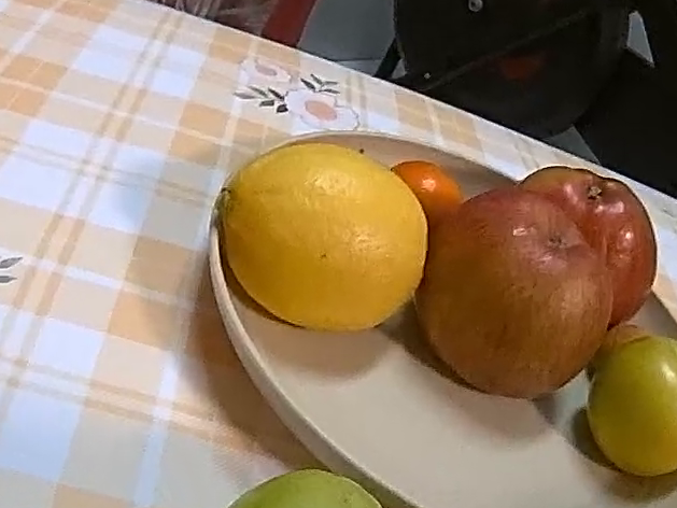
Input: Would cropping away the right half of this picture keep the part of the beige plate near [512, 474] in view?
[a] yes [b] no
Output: b
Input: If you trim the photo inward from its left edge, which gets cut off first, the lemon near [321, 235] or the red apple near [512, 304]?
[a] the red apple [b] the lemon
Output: b
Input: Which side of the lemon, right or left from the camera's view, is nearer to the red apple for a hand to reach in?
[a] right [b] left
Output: a
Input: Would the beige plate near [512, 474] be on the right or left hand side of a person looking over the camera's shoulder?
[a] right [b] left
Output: a
